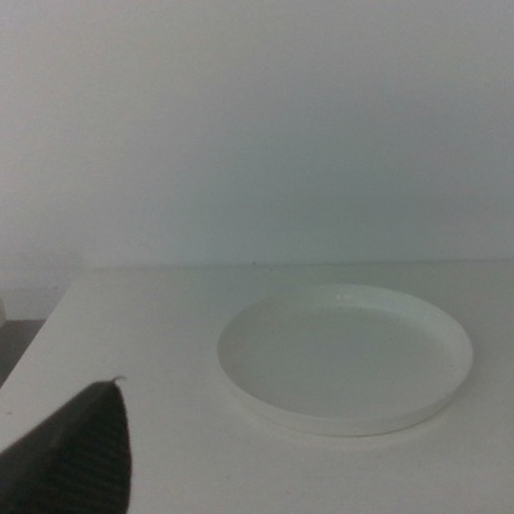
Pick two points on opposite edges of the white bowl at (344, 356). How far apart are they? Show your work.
Real size ≈ 18.0 cm
Edge pixels: (219, 360), (471, 360)
Size in the image = 471 - 219 = 252 px
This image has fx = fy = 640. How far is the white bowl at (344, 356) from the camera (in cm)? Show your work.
Distance from the camera = focal length × real size / size in the image = 640 × 18.0 / 252 = 45.7 cm
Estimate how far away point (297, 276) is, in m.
0.619
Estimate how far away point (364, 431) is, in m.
0.398
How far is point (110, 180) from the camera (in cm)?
60.6
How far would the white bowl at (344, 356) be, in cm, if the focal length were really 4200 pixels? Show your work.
Distance from the camera = focal length × real size / size in the image = 4200 × 18.0 / 252 = 300.0 cm
